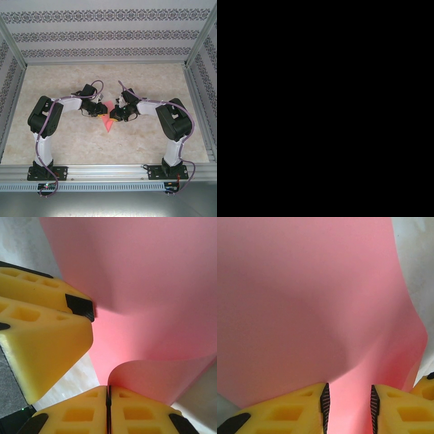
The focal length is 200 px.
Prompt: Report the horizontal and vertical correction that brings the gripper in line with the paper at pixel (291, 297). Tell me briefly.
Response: Adjust 2.2 centimeters left and 4.7 centimeters up.

